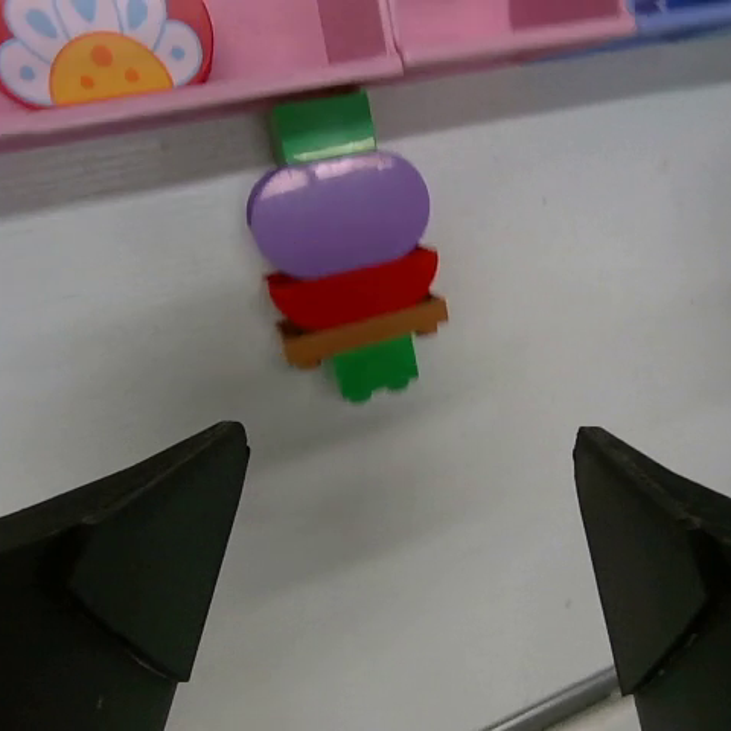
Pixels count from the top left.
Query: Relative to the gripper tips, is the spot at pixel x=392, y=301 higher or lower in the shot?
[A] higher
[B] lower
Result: [A]
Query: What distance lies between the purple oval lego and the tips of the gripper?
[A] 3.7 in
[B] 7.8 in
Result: [A]
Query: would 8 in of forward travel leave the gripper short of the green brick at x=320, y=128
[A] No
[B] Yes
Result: [A]
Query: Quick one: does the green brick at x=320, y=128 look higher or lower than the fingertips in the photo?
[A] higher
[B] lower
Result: [A]
